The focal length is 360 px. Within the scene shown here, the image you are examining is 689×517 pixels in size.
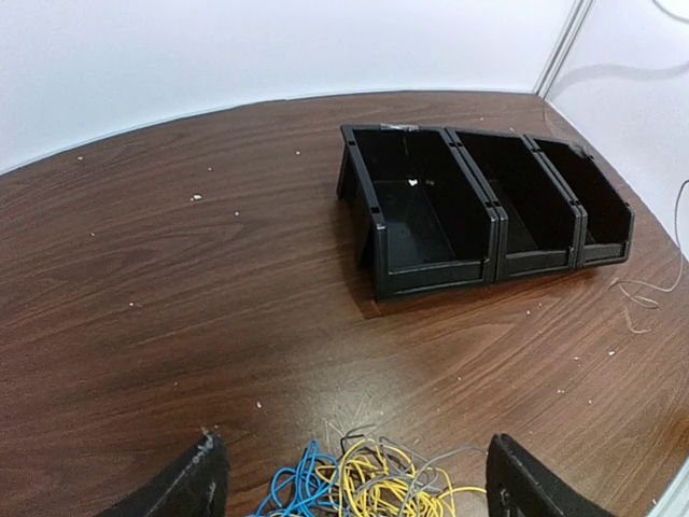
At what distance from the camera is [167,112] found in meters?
0.46

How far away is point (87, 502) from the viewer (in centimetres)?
19.0

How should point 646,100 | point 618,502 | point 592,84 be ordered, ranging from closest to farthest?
1. point 618,502
2. point 646,100
3. point 592,84

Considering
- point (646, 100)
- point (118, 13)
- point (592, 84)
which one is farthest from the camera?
point (592, 84)

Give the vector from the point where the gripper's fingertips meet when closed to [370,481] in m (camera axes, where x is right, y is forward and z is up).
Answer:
(0.010, 0.119, -0.088)

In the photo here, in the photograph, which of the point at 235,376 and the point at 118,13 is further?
the point at 118,13

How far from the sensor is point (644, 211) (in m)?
0.53

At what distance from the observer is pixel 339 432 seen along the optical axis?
264 mm

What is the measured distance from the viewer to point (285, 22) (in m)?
0.43

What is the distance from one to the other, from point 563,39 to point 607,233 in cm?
52.0

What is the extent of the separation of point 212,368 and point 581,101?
33.77 inches

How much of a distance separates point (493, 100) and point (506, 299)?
1.545 ft

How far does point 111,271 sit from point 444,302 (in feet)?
1.09

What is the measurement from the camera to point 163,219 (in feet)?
1.15

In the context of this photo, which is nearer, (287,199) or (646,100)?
(287,199)

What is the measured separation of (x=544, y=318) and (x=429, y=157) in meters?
0.22

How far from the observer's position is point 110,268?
1.009 feet

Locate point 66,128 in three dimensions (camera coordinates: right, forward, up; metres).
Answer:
(-0.426, 0.393, 0.208)

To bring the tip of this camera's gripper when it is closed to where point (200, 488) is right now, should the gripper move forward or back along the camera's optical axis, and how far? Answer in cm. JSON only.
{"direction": "back", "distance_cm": 1.9}

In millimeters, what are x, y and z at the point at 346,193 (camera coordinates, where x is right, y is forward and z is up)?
(-8, 392, 83)

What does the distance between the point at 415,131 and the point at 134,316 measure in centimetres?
33.9

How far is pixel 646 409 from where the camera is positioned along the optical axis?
11.93 inches

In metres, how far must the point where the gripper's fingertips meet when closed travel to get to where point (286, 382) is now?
0.20

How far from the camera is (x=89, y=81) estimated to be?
0.36 meters

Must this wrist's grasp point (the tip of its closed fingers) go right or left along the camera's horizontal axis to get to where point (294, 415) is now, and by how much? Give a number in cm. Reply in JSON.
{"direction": "left", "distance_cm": 4.8}

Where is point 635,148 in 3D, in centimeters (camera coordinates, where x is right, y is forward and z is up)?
(57.3, 55.5, 24.6)

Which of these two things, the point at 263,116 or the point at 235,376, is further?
the point at 263,116
